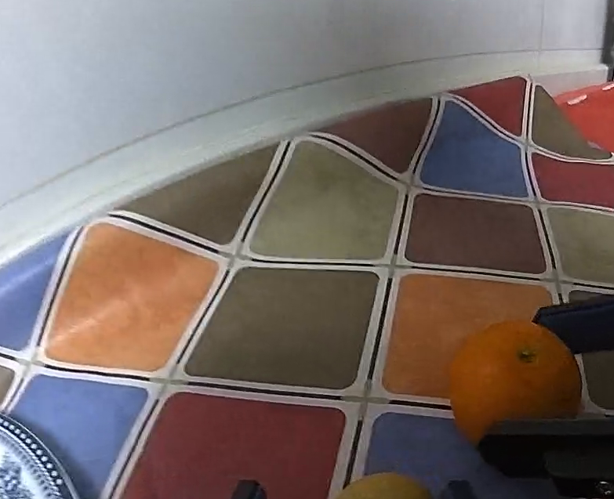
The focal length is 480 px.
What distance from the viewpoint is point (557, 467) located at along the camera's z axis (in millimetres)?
91

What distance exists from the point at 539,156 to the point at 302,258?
195mm

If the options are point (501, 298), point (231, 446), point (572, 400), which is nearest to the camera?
point (572, 400)

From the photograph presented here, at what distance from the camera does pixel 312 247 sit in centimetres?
23.5

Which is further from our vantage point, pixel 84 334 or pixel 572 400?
pixel 84 334

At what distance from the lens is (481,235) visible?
9.17 inches

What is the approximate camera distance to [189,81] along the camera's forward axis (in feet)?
0.770

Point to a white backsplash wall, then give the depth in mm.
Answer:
(123,34), 204 mm

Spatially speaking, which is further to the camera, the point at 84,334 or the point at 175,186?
the point at 175,186

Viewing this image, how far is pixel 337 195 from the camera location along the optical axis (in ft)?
0.830

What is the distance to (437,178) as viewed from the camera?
27.9cm

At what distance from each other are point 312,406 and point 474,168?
19.6 cm

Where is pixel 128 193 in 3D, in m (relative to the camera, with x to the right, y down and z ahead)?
(-0.084, -0.030, 0.219)

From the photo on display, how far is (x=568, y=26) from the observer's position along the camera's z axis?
0.388 m

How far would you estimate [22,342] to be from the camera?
19.0 cm

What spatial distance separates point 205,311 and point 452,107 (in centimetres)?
20.0

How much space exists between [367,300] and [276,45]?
0.153m

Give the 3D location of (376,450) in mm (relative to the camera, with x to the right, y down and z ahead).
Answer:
(21, 62, 138)
